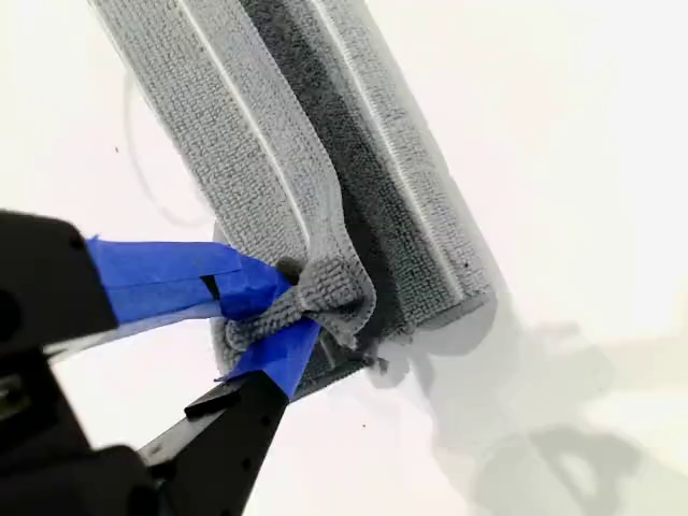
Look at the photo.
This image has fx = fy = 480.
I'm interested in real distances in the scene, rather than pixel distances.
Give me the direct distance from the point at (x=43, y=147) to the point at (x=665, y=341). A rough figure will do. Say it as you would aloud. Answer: thirteen inches
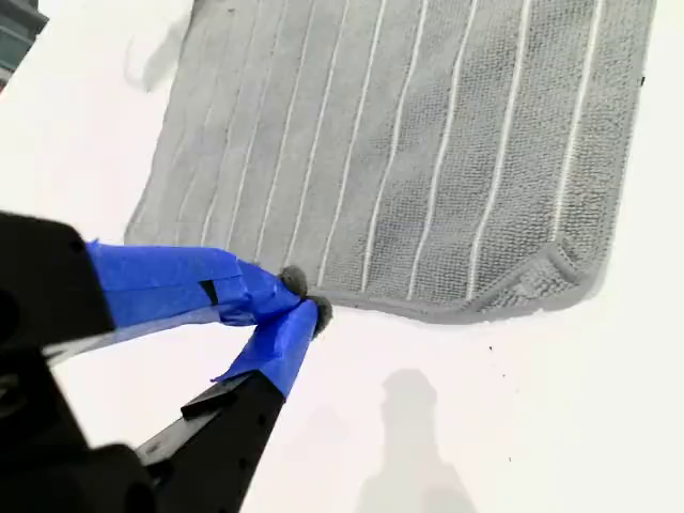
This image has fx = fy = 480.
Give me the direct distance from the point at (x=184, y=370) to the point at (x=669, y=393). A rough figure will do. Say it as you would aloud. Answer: nine inches
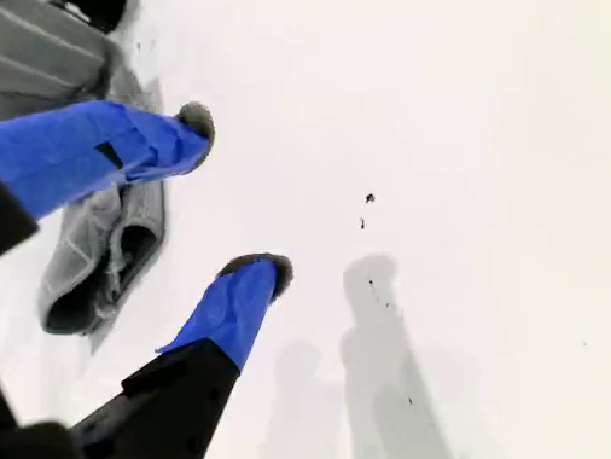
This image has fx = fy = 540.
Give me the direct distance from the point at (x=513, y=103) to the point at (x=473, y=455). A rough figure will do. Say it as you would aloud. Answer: four inches
